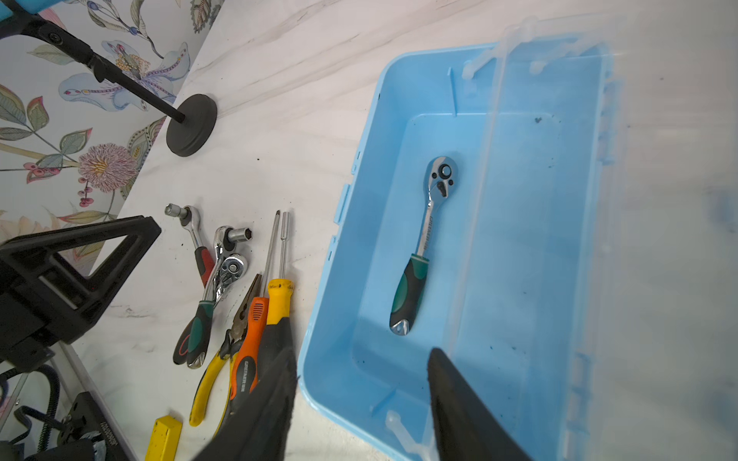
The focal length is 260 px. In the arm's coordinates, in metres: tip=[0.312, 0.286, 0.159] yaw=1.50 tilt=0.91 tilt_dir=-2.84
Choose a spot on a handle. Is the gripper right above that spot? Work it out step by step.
Handle: pixel (408, 293)
Going straight down, the gripper lands at: (427, 340)
Error right in the picture ≈ -0.008 m
Error up in the picture ≈ 0.034 m
Picture right, in the arm's axes = (cos(yaw), sin(yaw)) = (cos(1.50), sin(1.50)) = (0.071, 0.997)
Picture up, in the arm's axes = (-sin(yaw), cos(yaw)) = (-0.997, 0.071)
Move = error right · picture right + error up · picture up = -0.008 · (0.071, 0.997) + 0.034 · (-0.997, 0.071) = (-0.034, -0.006) m
Goal = tip + move = (0.312, 0.286) + (-0.034, -0.006) = (0.278, 0.280) m
Length of the move = √((-0.034)² + (-0.006)²) = 0.035 m
Lined up (within 0.02 m)? 0.035 ≥ 0.02, so no
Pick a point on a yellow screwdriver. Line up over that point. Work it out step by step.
Yellow screwdriver: pixel (278, 332)
Going straight down, the gripper lands at: (427, 340)
Error right in the picture ≈ -0.140 m
Error up in the picture ≈ 0.005 m
Picture right, in the arm's axes = (cos(yaw), sin(yaw)) = (cos(1.50), sin(1.50)) = (0.071, 0.997)
Picture up, in the arm's axes = (-sin(yaw), cos(yaw)) = (-0.997, 0.071)
Move = error right · picture right + error up · picture up = -0.140 · (0.071, 0.997) + 0.005 · (-0.997, 0.071) = (-0.015, -0.139) m
Goal = tip + move = (0.312, 0.286) + (-0.015, -0.139) = (0.297, 0.147) m
Length of the move = √((-0.015)² + (-0.139)²) = 0.140 m
Lined up before moving (within 0.02 m)? 0.140 ≥ 0.02, so no
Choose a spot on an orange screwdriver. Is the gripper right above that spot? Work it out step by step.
Orange screwdriver: pixel (244, 380)
Going straight down, the gripper lands at: (427, 340)
Error right in the picture ≈ -0.172 m
Error up in the picture ≈ -0.035 m
Picture right, in the arm's axes = (cos(yaw), sin(yaw)) = (cos(1.50), sin(1.50)) = (0.071, 0.997)
Picture up, in the arm's axes = (-sin(yaw), cos(yaw)) = (-0.997, 0.071)
Move = error right · picture right + error up · picture up = -0.172 · (0.071, 0.997) + (-0.035) · (-0.997, 0.071) = (0.023, -0.174) m
Goal = tip + move = (0.312, 0.286) + (0.023, -0.174) = (0.335, 0.112) m
Length of the move = √(0.023² + (-0.174)²) = 0.176 m
Lined up (within 0.02 m)? 0.176 ≥ 0.02, so no
